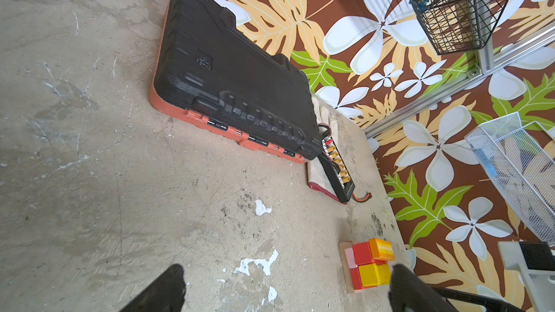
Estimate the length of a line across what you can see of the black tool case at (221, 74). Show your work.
True size ~ 26.7 cm
Opposite edges: (164, 30), (320, 152)
Apparent size = sqrt((320 - 164)**2 + (152 - 30)**2) = 198 px
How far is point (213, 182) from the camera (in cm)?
26.4
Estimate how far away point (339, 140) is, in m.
0.61
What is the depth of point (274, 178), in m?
0.35
